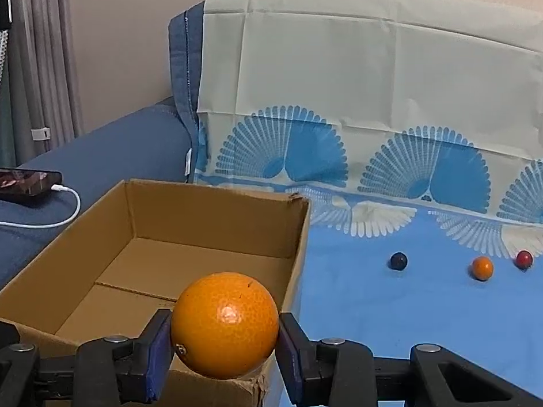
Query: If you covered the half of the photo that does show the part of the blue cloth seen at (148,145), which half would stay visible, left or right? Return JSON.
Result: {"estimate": "right"}
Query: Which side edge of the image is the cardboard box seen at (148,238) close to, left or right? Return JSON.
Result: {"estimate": "left"}
